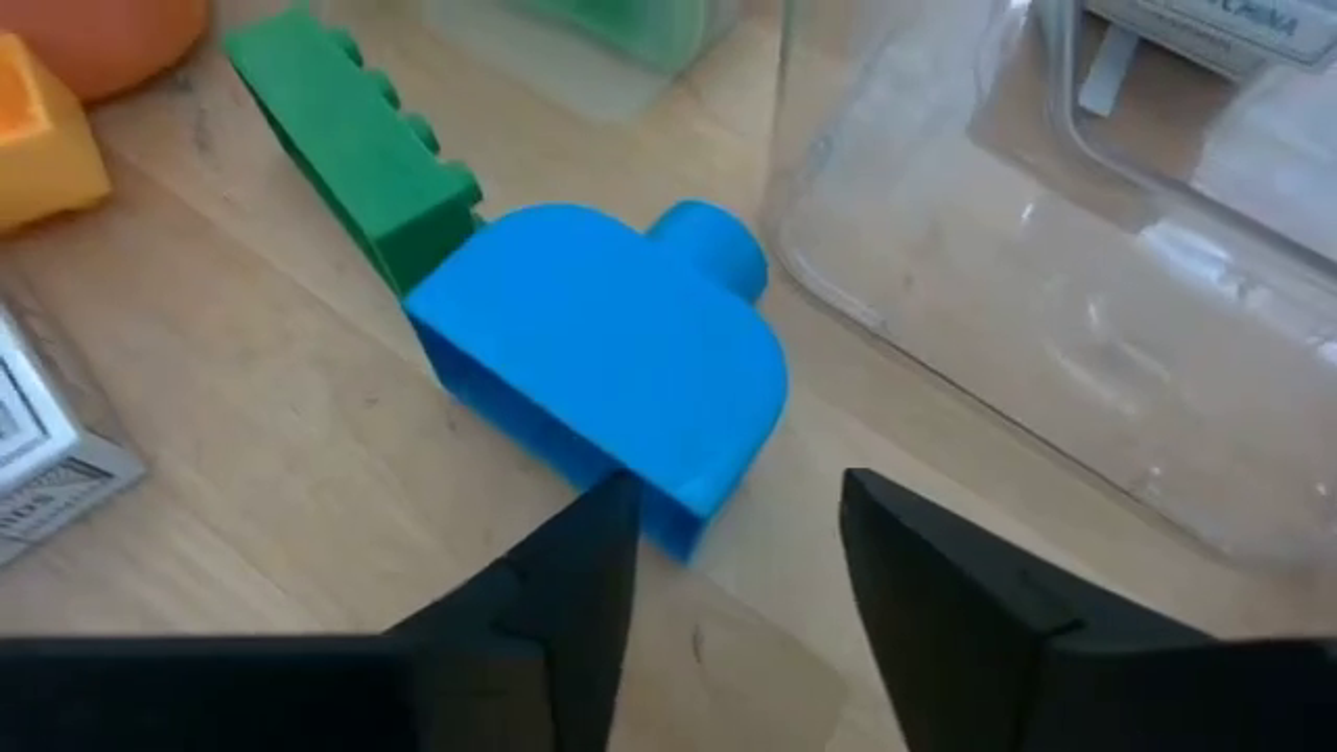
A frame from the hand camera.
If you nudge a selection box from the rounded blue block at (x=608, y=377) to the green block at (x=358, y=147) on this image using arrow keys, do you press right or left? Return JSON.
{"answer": "left"}
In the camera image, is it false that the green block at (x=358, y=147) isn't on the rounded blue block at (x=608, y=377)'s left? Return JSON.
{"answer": "yes"}
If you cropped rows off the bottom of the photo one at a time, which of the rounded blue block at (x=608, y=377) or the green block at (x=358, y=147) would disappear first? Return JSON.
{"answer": "the rounded blue block"}
